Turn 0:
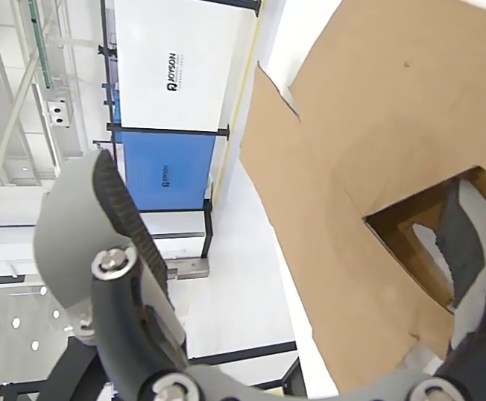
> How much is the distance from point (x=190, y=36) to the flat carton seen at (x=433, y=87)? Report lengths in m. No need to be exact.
I get 2.9 m.
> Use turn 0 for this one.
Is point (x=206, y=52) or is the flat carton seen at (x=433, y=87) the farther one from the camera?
Point (x=206, y=52), by depth.
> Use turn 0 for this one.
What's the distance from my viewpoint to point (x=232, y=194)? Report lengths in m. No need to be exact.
I'd say 3.1 m.
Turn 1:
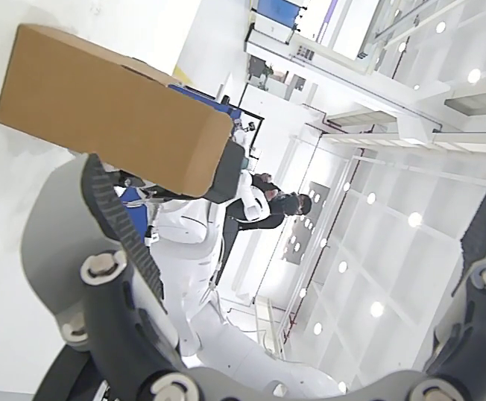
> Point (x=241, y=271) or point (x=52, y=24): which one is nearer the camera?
Point (x=52, y=24).
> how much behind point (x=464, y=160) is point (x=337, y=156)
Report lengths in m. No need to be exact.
It's 1.5 m deeper.
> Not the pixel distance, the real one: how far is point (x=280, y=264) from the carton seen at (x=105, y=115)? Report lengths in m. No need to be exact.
It comes to 10.6 m.
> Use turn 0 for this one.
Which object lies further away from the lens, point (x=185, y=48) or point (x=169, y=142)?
Point (x=169, y=142) is more distant.
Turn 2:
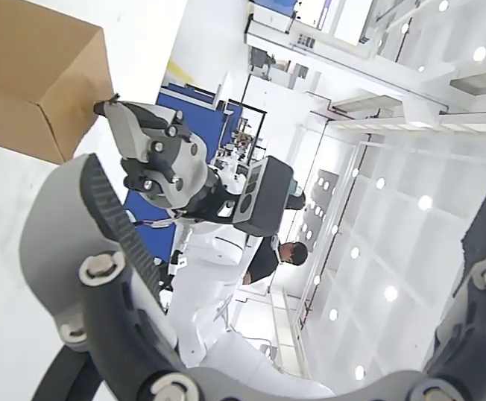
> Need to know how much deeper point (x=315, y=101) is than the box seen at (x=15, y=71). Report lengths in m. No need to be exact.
by 6.5 m
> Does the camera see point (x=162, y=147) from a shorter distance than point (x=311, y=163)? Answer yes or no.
yes
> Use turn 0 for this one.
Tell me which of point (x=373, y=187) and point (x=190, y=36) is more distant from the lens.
point (x=190, y=36)
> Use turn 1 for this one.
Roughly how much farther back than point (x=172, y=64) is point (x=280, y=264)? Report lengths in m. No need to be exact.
9.9 m.
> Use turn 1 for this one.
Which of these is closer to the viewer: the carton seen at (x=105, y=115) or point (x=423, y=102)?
The carton seen at (x=105, y=115).
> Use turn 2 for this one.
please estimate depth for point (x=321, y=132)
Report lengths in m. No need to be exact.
The camera is 7.0 m from point (x=321, y=132).
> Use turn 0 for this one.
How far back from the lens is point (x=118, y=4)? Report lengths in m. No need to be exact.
2.5 m, roughly.
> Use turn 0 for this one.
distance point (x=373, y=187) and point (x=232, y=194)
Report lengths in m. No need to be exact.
I get 2.9 m.
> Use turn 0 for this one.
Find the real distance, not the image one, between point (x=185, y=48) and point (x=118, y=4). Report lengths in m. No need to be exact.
Looks like 0.5 m.
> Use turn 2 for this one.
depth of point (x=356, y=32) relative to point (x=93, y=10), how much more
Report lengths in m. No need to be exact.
5.5 m behind.
